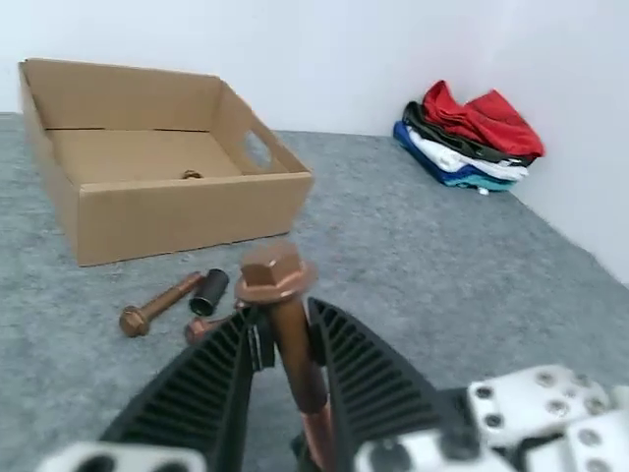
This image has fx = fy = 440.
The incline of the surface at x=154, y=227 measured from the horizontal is 89°.
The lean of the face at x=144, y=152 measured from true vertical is 89°.
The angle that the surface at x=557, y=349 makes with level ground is 0°.
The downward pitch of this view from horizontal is 35°.
